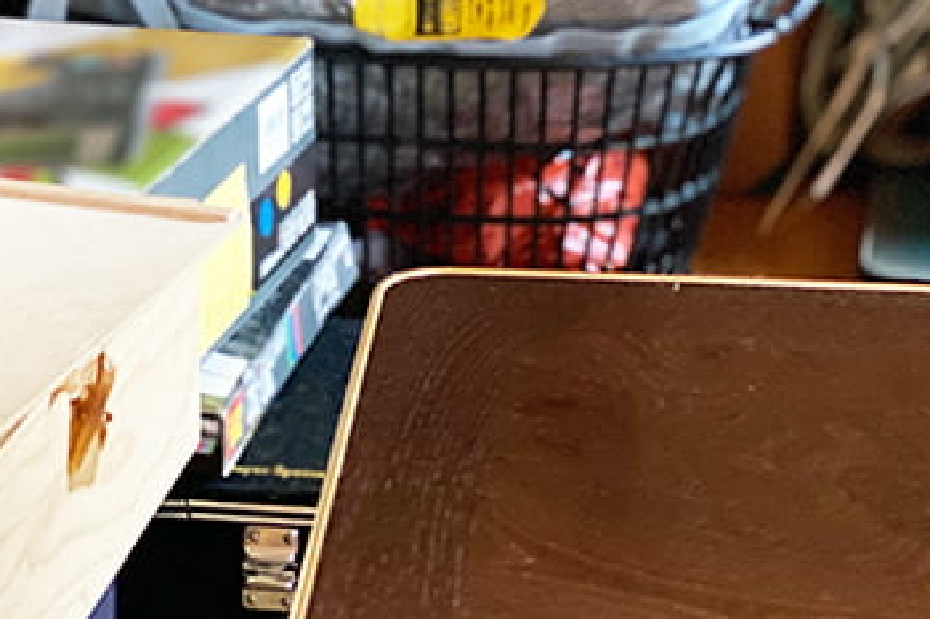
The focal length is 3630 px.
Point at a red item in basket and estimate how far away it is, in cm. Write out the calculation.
Location: (519, 213)
Edges: (365, 224), (641, 200)
Apparent span = sqrt((641 - 365)^2 + (224 - 200)^2) = 277 px
Actual span: about 14.1 cm
Distance = focal length * actual span / apparent span = 3630 * 14.1 / 277 = 184.8 cm
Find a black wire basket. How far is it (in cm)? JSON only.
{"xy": [538, 147], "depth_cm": 180.6}
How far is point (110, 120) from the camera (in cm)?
165.0
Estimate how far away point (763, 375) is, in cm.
147.7
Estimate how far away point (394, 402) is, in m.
1.456
